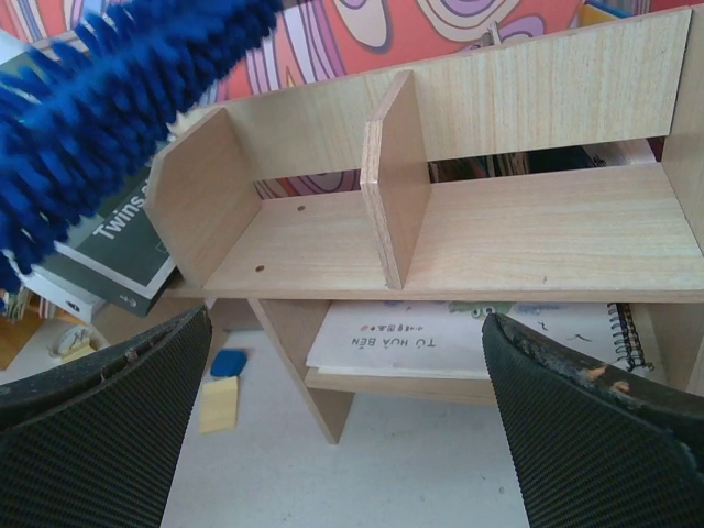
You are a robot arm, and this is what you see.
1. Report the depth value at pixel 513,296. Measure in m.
I'd estimate 0.283 meters.
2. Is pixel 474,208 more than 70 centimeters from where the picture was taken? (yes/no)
no
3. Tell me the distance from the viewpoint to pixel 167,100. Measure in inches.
10.0 inches, roughly.
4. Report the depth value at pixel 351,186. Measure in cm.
Roughly 76.4 centimeters from the viewpoint.
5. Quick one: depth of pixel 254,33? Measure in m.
Estimated at 0.292 meters.
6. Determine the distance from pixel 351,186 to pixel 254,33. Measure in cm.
About 47.7 centimeters, straight-line.
